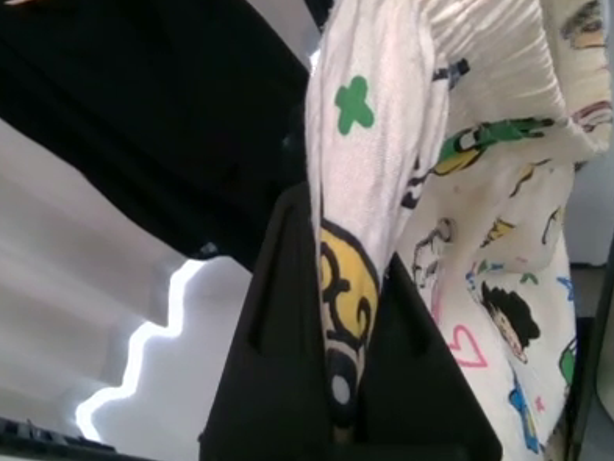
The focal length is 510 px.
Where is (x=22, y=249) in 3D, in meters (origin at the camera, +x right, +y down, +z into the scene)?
(-0.639, 0.043, 1.100)

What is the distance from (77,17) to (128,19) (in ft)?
0.152

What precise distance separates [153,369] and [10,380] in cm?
33.5

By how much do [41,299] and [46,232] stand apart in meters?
0.174

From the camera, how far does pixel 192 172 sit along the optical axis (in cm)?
56.6

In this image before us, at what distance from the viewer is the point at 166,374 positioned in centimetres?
127.6

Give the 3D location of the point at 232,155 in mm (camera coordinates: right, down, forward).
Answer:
(-87, -87, 582)

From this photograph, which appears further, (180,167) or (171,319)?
(171,319)

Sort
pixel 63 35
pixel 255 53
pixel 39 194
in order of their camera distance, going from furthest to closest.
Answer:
1. pixel 39 194
2. pixel 255 53
3. pixel 63 35

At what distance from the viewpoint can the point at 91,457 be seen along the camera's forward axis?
2.166ft

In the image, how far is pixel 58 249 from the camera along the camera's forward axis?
1165mm

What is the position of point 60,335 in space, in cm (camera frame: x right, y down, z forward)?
(-61.4, 26.1, 123.0)

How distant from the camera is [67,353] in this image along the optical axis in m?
1.253

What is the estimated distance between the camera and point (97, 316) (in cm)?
131.2

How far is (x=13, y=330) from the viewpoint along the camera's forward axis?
113.0 centimetres

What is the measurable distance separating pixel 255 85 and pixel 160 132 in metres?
0.117

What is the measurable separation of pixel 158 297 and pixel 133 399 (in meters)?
0.269

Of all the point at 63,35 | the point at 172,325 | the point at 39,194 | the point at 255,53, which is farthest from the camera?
the point at 172,325

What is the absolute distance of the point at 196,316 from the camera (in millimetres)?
1332

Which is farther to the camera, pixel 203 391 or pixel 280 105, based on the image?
pixel 203 391

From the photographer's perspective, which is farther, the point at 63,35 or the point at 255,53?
the point at 255,53

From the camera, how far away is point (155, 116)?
0.516 meters

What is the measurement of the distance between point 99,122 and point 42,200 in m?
0.722
